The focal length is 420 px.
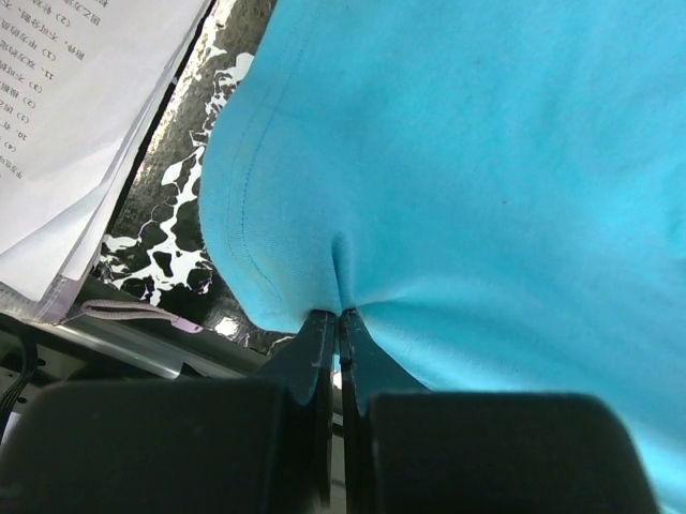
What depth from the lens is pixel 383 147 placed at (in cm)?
18.8

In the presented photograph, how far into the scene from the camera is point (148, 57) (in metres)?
0.177

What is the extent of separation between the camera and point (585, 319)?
8.58 inches

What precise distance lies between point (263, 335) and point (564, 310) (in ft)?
0.582

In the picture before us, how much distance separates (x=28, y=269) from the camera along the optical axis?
21.2cm

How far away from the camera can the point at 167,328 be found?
27.5 cm

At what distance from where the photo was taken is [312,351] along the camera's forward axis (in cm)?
9.9

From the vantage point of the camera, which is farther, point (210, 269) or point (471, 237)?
point (210, 269)

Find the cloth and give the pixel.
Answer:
(482, 161)

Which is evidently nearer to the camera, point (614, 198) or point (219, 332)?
point (614, 198)

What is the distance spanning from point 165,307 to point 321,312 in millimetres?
159

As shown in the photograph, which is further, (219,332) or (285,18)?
(219,332)

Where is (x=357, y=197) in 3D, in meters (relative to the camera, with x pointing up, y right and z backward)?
(0.027, 0.005, -0.179)

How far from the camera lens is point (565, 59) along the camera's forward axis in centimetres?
18.8

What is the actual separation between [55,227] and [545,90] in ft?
0.808

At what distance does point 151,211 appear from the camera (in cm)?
22.1

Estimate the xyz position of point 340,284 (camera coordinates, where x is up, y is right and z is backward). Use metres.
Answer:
(-0.008, -0.001, -0.142)

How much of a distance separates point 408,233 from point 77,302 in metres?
0.195
